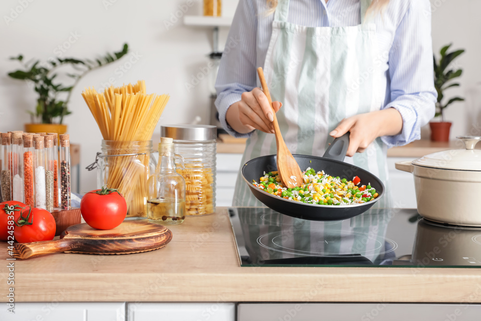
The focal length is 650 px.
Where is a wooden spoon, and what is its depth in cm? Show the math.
Position in the image: (283, 152)
Edges: (259, 67), (294, 187)
Apparent size = √((294 − 259)² + (187 − 67)²) = 125 px
True size ≈ 24.9 cm
Distance = focal length × true size / apparent size = 650 × 24.9 / 125 = 129.5 cm
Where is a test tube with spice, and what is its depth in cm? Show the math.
Position in the image: (49, 171)
Edges: (49, 134), (49, 211)
Apparent size = 211 − 134 = 77 px
True size ≈ 13.7 cm
Distance = focal length × true size / apparent size = 650 × 13.7 / 77 = 115.6 cm
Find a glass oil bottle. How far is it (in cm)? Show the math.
Position in the image: (166, 188)
Edges: (166, 224), (167, 138)
Apparent size = √((167 − 166)² + (224 − 138)²) = 86 px
True size ≈ 16.5 cm
Distance = focal length × true size / apparent size = 650 × 16.5 / 86 = 124.7 cm
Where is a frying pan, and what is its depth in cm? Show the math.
Position in the image: (318, 165)
Edges: (246, 182), (383, 184)
Apparent size = √((383 − 246)² + (184 − 182)²) = 137 px
True size ≈ 27.2 cm
Distance = focal length × true size / apparent size = 650 × 27.2 / 137 = 129.1 cm
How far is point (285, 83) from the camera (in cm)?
155.2
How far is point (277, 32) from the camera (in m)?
1.54
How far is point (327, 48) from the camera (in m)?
1.52
